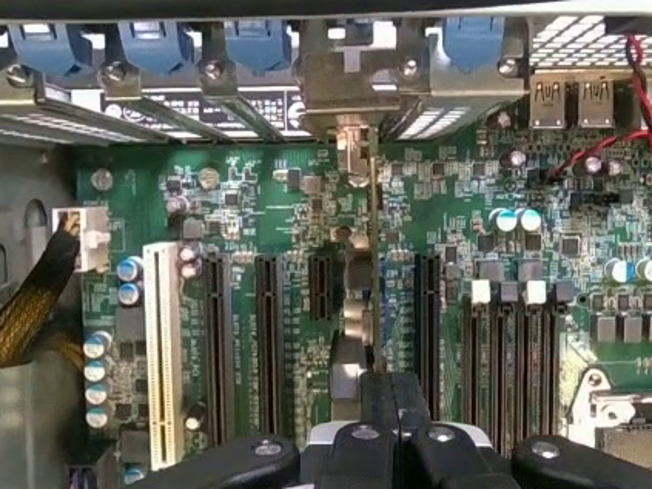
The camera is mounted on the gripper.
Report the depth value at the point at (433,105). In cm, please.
13.8
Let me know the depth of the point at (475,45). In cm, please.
11.4
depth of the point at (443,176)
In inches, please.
9.3
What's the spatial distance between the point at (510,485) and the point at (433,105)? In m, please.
0.083
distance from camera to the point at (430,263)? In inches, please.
9.1
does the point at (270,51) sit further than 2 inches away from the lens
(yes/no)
yes
